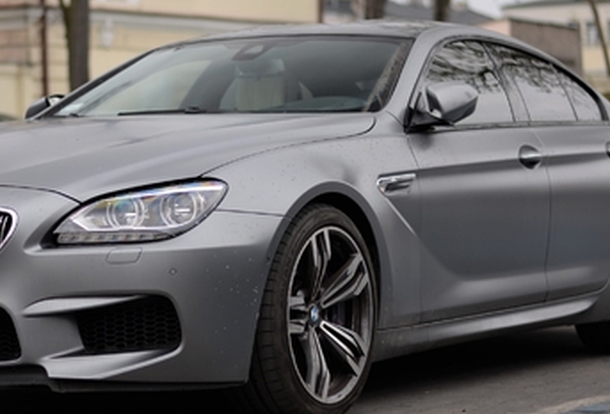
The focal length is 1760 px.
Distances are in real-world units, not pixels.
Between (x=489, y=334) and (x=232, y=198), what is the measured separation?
1.81m

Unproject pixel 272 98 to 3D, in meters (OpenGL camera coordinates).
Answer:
(-0.13, 0.44, -7.09)

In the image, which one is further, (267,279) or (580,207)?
(580,207)

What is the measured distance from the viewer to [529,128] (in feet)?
25.6

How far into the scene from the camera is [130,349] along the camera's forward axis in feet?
19.1

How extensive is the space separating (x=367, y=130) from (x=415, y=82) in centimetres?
51

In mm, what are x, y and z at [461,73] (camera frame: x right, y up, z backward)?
(671, 573, -7579)

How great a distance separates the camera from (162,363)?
5803 mm

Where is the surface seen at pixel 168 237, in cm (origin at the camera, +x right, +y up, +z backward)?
(-45, -10, -578)

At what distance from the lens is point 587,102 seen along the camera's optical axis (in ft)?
28.3

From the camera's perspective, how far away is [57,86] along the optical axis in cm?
4174

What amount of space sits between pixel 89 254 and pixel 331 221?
0.98 m

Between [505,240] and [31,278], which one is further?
[505,240]

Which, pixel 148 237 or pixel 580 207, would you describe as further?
pixel 580 207

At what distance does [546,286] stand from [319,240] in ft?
5.89

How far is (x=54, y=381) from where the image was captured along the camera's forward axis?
5777 millimetres

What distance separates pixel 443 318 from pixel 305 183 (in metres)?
1.11

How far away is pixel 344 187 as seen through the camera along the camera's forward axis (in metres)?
6.37

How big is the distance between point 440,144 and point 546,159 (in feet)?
2.89

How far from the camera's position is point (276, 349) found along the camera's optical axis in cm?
597

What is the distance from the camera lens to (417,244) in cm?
678
